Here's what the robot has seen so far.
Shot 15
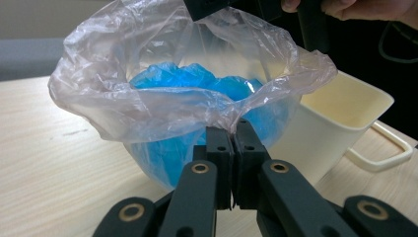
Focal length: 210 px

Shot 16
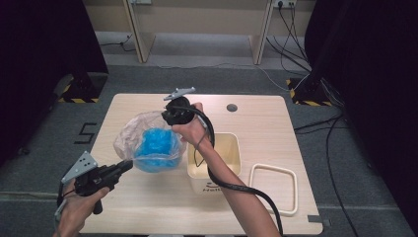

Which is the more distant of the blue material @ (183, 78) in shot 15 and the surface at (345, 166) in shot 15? The surface at (345, 166) in shot 15
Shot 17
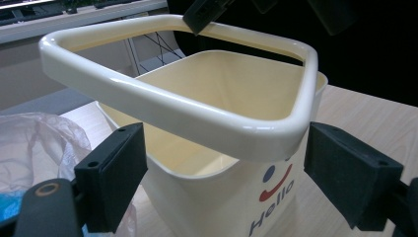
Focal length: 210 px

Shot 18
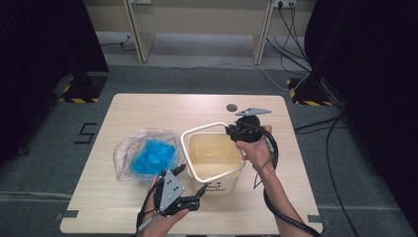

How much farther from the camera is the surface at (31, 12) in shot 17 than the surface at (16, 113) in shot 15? 1.051m
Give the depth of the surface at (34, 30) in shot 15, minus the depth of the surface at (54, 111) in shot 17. -0.636m
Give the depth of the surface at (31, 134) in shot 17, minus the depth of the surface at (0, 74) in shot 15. -1.314m
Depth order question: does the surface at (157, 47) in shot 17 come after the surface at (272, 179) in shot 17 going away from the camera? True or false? True
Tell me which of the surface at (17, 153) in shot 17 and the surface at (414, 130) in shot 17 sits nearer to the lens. The surface at (17, 153) in shot 17
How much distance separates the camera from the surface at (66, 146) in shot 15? 0.311m
